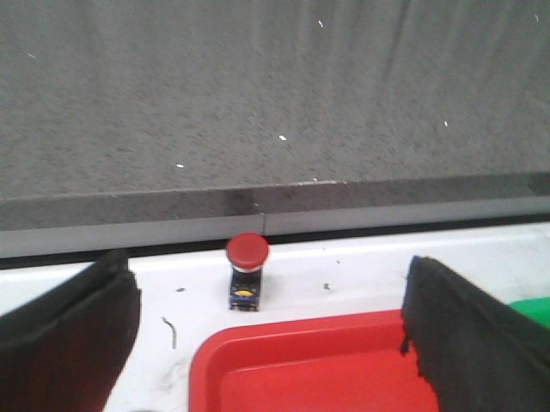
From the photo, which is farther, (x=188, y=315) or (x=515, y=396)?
(x=188, y=315)

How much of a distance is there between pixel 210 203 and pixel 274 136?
11.3cm

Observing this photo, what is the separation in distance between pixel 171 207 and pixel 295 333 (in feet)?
0.537

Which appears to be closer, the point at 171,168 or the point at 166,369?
the point at 166,369

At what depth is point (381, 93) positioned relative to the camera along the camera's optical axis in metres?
0.561

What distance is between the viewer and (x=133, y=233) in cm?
43.5

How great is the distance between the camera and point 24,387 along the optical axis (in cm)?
6.4

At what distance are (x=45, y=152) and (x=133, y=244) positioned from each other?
4.98 inches

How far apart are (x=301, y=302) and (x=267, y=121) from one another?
209mm

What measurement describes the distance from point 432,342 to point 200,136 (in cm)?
39.4

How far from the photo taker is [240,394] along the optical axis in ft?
1.143

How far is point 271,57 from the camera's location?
2.068 feet

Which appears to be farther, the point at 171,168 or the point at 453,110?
the point at 453,110

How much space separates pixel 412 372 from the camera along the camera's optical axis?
0.370 metres

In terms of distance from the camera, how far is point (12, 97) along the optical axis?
0.498 meters

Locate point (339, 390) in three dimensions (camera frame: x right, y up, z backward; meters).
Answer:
(0.053, -0.171, -0.356)

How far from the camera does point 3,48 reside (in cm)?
59.5

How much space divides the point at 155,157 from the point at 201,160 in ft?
0.152

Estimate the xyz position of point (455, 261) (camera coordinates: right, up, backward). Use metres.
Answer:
(0.199, -0.083, -0.470)

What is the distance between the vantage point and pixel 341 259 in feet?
1.519

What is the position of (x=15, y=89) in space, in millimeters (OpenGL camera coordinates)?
(-312, 117, -510)

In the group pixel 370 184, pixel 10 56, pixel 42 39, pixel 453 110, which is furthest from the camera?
pixel 42 39

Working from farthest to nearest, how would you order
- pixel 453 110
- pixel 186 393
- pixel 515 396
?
pixel 453 110
pixel 186 393
pixel 515 396
